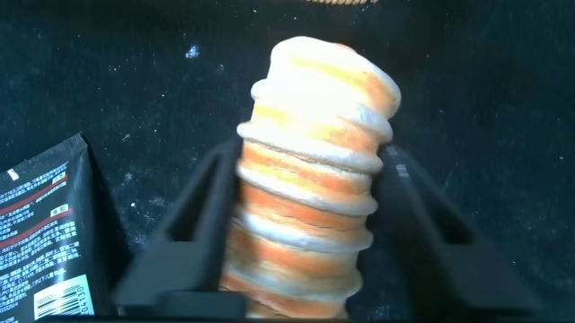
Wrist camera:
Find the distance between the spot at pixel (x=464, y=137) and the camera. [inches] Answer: 5.2
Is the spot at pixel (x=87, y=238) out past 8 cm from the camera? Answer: Yes
